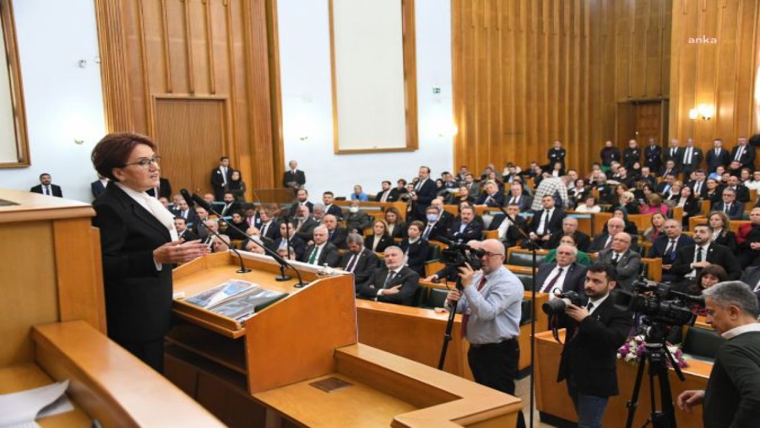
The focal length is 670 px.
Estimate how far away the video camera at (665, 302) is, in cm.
287.5
